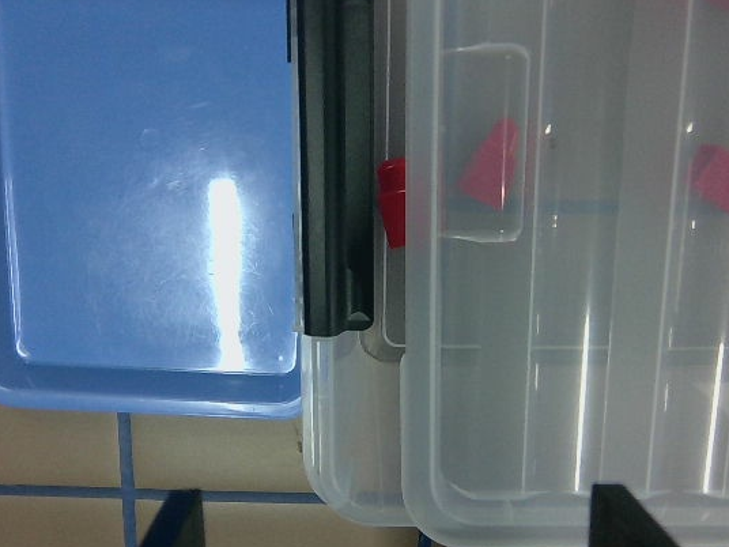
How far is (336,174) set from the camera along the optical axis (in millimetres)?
279

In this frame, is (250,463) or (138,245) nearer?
(138,245)

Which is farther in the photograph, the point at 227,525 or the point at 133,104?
the point at 227,525

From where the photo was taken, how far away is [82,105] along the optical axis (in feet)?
1.426

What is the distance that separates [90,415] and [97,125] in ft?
0.723

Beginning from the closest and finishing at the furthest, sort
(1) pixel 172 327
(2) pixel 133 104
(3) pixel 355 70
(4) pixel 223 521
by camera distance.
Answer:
1. (3) pixel 355 70
2. (2) pixel 133 104
3. (1) pixel 172 327
4. (4) pixel 223 521

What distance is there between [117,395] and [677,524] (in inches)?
14.48

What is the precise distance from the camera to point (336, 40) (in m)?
0.267

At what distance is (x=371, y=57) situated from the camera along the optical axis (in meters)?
0.276

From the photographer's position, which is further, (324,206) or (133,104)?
(133,104)

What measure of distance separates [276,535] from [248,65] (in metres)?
0.362

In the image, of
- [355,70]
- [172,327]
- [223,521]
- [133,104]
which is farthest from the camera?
[223,521]

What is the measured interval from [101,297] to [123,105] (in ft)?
0.461

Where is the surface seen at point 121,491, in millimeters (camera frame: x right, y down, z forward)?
(-194, 174, 498)

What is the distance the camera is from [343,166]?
27.9 cm

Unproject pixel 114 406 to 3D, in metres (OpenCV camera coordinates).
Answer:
(-0.183, 0.097, 0.456)

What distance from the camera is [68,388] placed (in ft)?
1.503

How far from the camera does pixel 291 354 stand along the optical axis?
47.5 cm

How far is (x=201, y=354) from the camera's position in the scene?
0.474 meters

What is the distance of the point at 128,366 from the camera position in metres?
0.475

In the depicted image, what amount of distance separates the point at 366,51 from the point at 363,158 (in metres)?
0.046

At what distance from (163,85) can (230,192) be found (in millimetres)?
86

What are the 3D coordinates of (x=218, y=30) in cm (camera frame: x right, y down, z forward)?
(-9.9, -16.5, 42.6)
